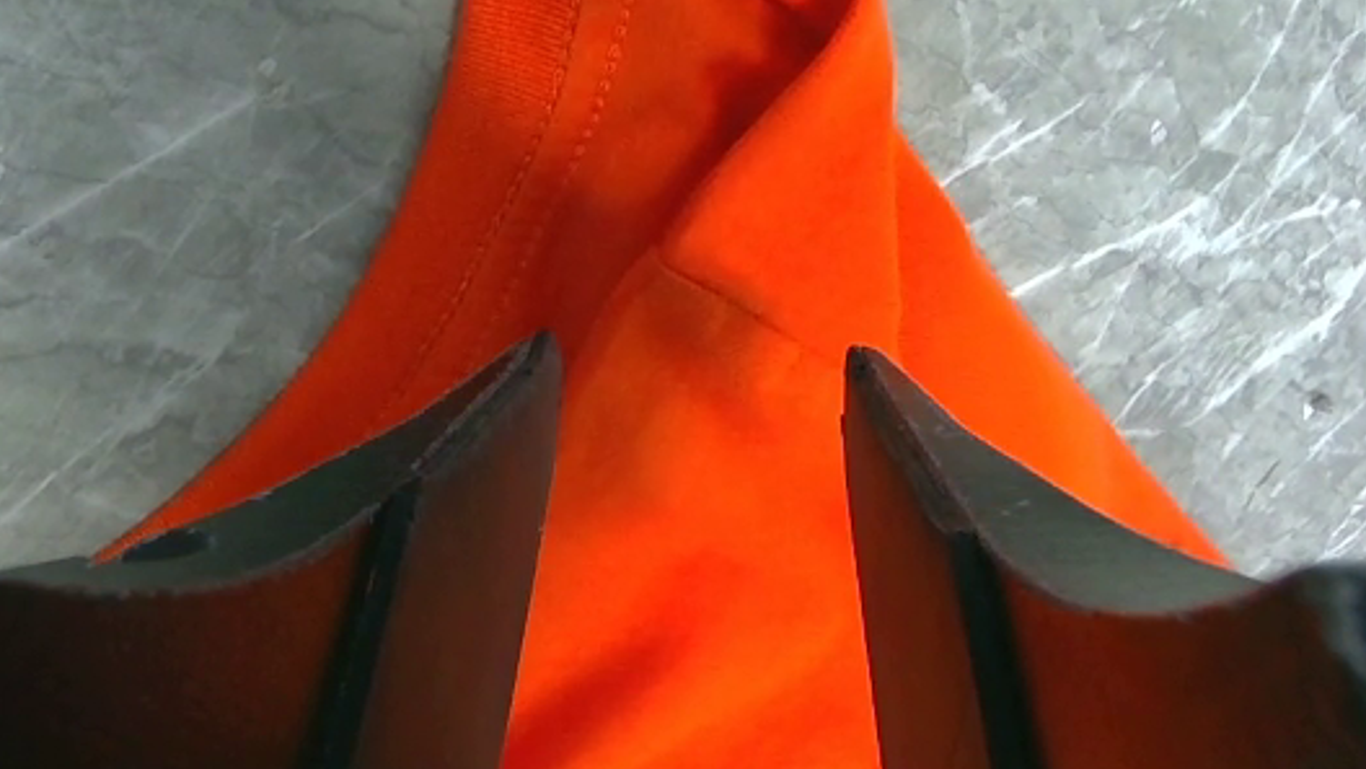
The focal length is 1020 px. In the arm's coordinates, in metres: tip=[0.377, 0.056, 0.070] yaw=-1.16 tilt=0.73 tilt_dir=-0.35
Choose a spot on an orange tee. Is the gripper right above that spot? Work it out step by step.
Orange tee: at (671, 174)
Going straight down, the gripper lands at: (571, 255)
Offset right in the picture ≈ 0.019 m
Offset up in the picture ≈ 0.014 m
Picture right, in the arm's axes = (cos(yaw), sin(yaw)) = (cos(-1.16), sin(-1.16)) = (0.399, -0.917)
Picture up, in the arm's axes = (-sin(yaw), cos(yaw)) = (0.917, 0.399)
Move = offset right × picture right + offset up × picture up = 0.019 × (0.399, -0.917) + 0.014 × (0.917, 0.399) = (0.020, -0.012) m
Target = tip + move = (0.377, 0.056) + (0.020, -0.012) = (0.397, 0.044) m
Length of the move = √(0.020² + (-0.012)²) = 0.023 m
Lined up (within 0.02 m)? 0.023 ≥ 0.02, so no
